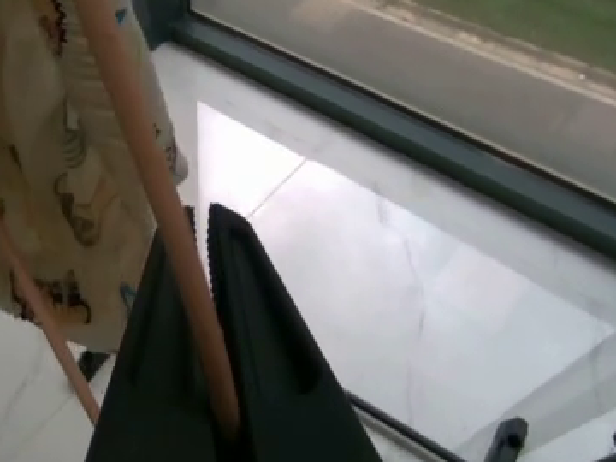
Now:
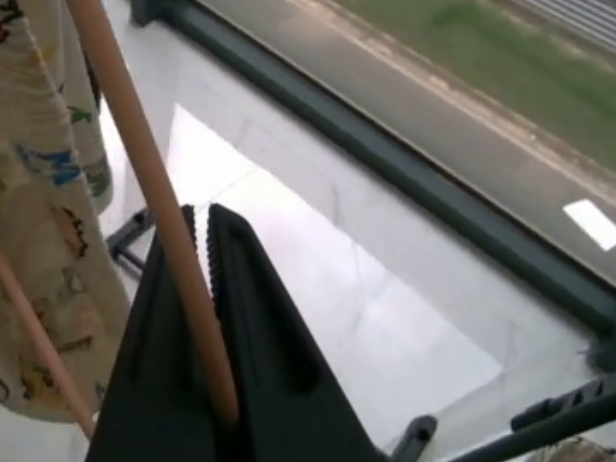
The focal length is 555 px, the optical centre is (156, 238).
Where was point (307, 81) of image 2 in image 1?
[329, 66]
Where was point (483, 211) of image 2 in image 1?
[542, 171]
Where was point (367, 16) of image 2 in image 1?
out of view
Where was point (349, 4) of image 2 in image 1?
out of view
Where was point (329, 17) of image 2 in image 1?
out of view
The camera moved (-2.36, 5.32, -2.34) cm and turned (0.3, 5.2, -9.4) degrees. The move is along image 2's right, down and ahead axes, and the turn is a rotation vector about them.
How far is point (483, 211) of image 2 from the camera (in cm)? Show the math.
Same point in image 1: (542, 171)
Lens distortion: small
With the camera's turn undone = (542, 171) rotated by (-0.3, -5.2, 9.4) degrees = (477, 234)
Shift in y = 234 − 211 = 23 px
Pixels from centre = 234 − 238 = -4 px
Depth = (focal length × move down − pixels from centre × move ahead) / shift = (555 × 5.32 − (-4) × (-2.34)) / 23 = (2952.6 − 9.36) / 23 = 2943.24 / 23 = 128.0 cm
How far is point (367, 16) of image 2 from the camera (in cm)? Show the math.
Same point in image 1: out of view, so can't triangulate
Estimated depth ≈ 130.6 cm
